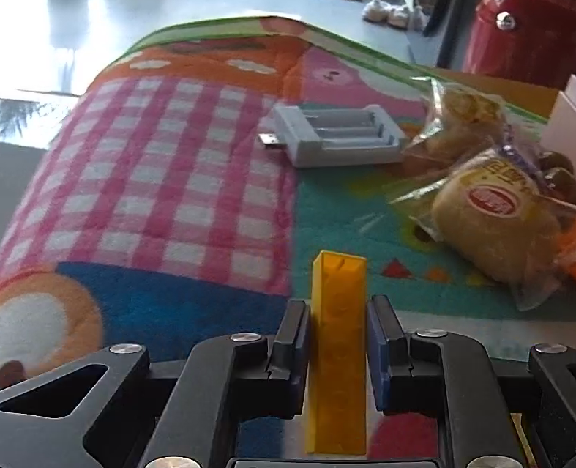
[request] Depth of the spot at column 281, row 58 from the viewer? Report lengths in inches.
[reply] 17.4
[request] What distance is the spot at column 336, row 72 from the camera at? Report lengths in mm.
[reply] 438
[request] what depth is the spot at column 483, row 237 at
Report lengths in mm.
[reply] 256
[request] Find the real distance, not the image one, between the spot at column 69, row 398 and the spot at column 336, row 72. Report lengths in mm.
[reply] 395
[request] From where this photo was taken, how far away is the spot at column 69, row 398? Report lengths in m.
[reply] 0.087
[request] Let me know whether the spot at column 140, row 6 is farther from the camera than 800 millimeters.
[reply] Yes
